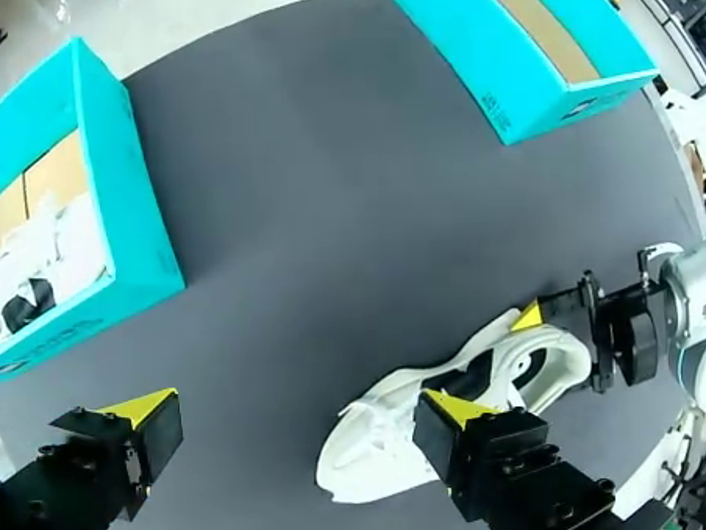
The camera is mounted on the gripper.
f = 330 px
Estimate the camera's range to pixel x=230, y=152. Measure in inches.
13.3 in
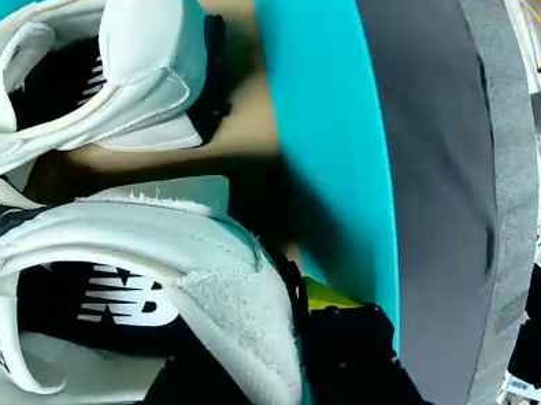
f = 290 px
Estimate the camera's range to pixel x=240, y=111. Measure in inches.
7.5 in
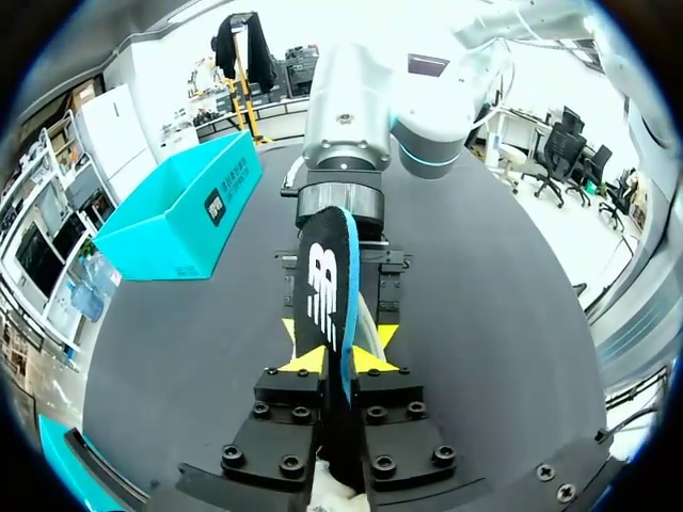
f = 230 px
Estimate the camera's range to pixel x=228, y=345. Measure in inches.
10.2 in
